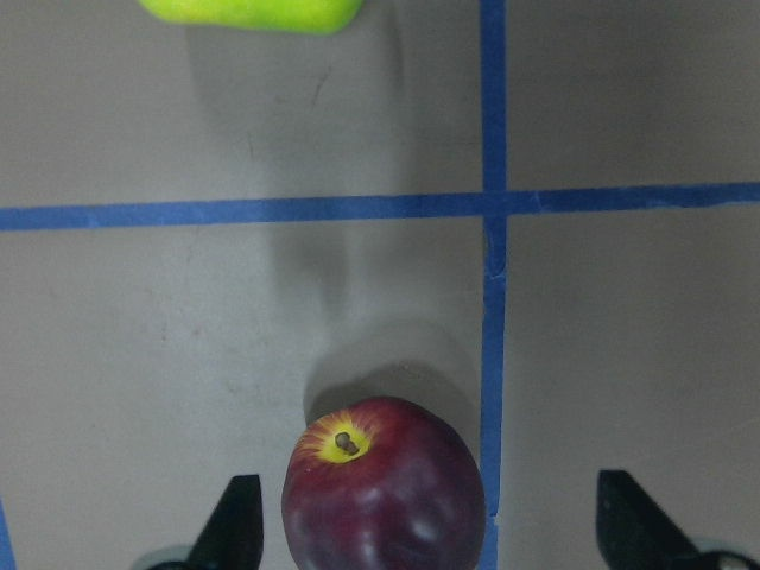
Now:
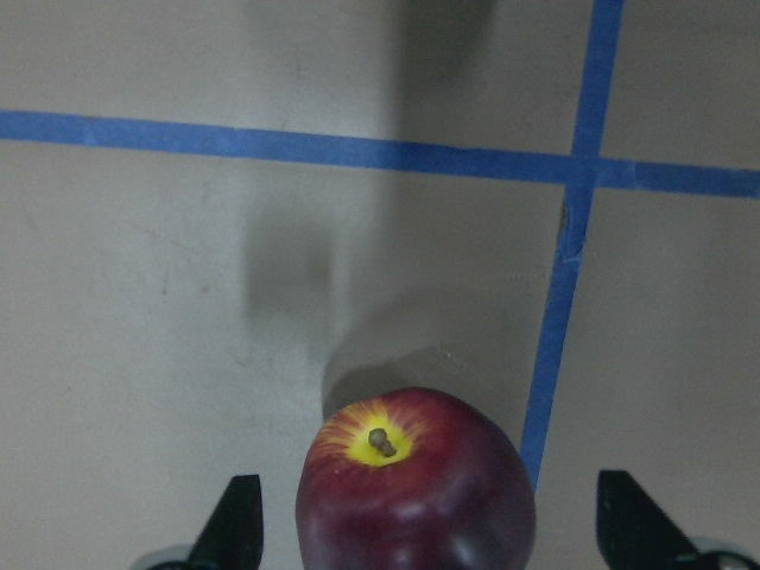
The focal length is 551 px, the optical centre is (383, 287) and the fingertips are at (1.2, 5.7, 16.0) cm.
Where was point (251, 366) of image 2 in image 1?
[241, 392]
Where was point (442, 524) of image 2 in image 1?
[396, 506]
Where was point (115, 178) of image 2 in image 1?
[116, 251]
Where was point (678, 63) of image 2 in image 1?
[559, 109]
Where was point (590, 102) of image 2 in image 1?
[492, 148]
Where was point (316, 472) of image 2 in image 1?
[294, 472]
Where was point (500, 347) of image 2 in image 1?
[449, 357]
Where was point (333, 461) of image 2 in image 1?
[307, 462]
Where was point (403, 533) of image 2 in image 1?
[363, 516]
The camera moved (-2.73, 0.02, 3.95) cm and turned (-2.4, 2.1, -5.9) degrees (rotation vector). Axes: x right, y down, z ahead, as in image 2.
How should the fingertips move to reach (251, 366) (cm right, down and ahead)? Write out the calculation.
Same point in image 1: (241, 392)
Lens distortion: small
Corrected for the turn = (241, 392) rotated by (2.4, -2.1, 5.9) degrees = (211, 353)
Disparity in x = 211 - 251 = -40 px
Pixels from centre = 211 - 383 = -172 px
Depth = (focal length × move right - pixels from centre × move ahead) / disparity = (551 × (-2.73) - (-172) × 3.95) / (-40) = (-1504.23 - (-679.4)) / (-40) = -824.83 / (-40) = 20.6 cm
Right of the camera = (x - centre x) × depth / focal length = (251 - 383) × 20.6 / 551 = -4.9 cm
Down from the camera = (y - centre y) × depth / focal length = (366 - 287) × 20.6 / 551 = 3.0 cm
Offset = (right, down, depth) - fingertips = (-4.9, 3.0, 20.6) - (1.2, 5.7, 16.0) = (-6.1, -2.7, 4.6) cm
Between the fingers? no
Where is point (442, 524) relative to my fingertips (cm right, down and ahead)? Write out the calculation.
Same point in image 1: (396, 506)
Lens distortion: small
Corrected for the turn = (396, 506) rotated by (2.4, -2.1, 5.9) degrees = (355, 479)
Disparity in x = 355 - 442 = -87 px
Pixels from centre = 355 - 383 = -28 px
Depth = (focal length × move right - pixels from centre × move ahead) / disparity = (551 × (-2.73) - (-28) × 3.95) / (-87) = (-1504.23 - (-110.6)) / (-87) = -1393.63 / (-87) = 16.0 cm
Right of the camera = (x - centre x) × depth / focal length = (442 - 383) × 16.0 / 551 = 1.7 cm
Down from the camera = (y - centre y) × depth / focal length = (524 - 287) × 16.0 / 551 = 6.9 cm
Offset = (right, down, depth) - fingertips = (1.7, 6.9, 16.0) - (1.2, 5.7, 16.0) = (0.5, 1.2, 0.0) cm
Between the fingers? maybe
